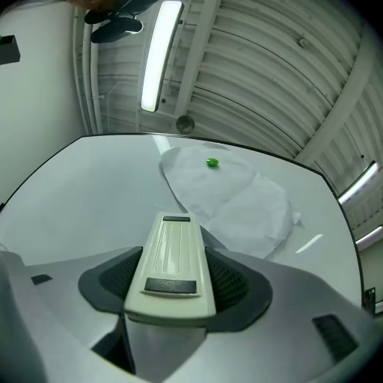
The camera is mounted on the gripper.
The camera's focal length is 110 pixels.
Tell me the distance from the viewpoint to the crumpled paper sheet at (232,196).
Approximately 7.8 inches.
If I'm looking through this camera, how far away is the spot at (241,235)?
Approximately 5.7 inches.
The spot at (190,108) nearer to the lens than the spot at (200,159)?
No.
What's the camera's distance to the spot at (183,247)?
Approximately 4.0 inches.
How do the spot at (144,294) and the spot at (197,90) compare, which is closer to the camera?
The spot at (144,294).
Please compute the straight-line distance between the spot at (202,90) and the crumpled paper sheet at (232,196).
Approximately 58.3 inches.
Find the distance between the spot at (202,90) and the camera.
Approximately 42.7 inches.
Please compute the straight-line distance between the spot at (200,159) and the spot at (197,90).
Approximately 54.3 inches.
